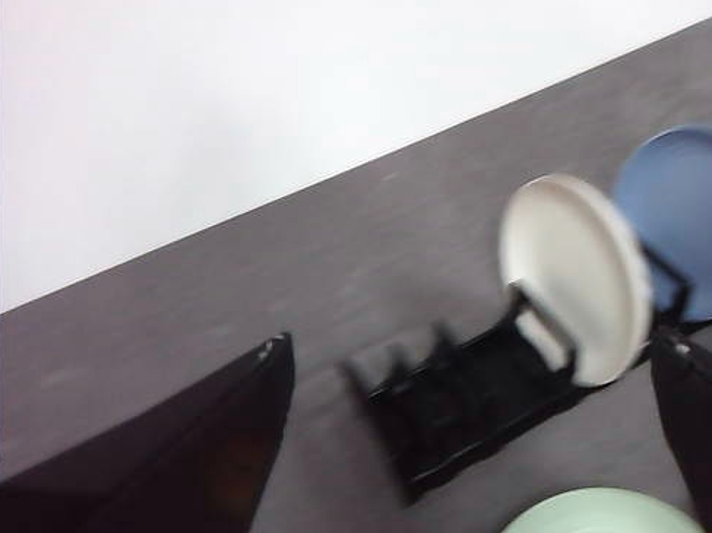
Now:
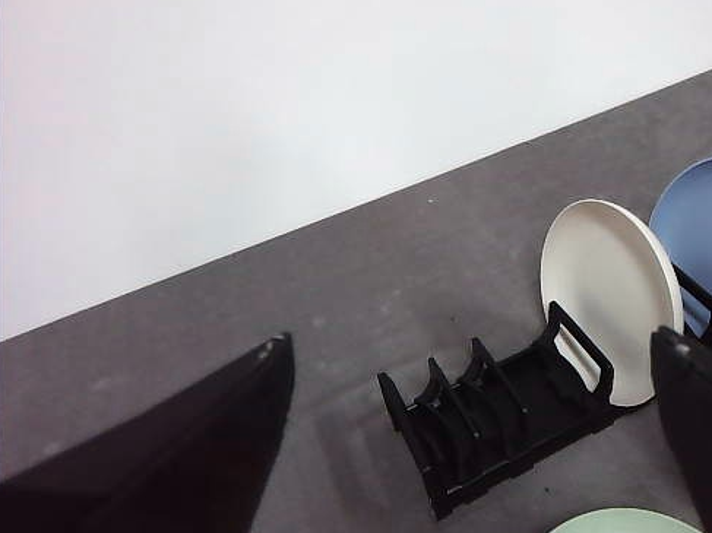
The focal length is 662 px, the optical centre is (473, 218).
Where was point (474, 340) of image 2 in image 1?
[436, 324]
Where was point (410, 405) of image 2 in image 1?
[373, 391]
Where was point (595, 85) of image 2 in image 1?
[557, 52]
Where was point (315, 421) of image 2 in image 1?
hidden
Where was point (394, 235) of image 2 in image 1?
[354, 214]
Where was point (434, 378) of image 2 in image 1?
[397, 364]
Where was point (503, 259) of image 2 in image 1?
[467, 236]
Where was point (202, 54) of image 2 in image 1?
[139, 31]
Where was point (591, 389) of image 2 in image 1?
[557, 368]
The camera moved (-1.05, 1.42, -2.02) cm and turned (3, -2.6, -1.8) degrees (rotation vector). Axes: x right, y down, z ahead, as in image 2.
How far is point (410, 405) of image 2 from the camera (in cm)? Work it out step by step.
Same point in image 1: (373, 391)
Lens distortion: small
Corrected for the turn = (373, 391) rotated by (-3, 2.6, 1.8) degrees = (396, 425)
Disparity in y = 425 − 405 = 20 px
Pixels from centre = 425 − 218 = 207 px
Depth = (focal length × move down − pixels from centre × move ahead) ÷ disparity = (662 × 1.42 − 207 × (-2.02)) ÷ 20 = (940.04 − (-418.14)) ÷ 20 = 1358.18 ÷ 20 = 67.9 cm
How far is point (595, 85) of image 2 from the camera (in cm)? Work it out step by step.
Same point in image 1: (557, 52)
Lens distortion: small
Corrected for the turn = (557, 52) rotated by (-3, 2.6, 1.8) degrees = (591, 91)
Disparity in y = 91 − 85 = 6 px, too small to triangulate
Estimated depth ≈ 108.6 cm
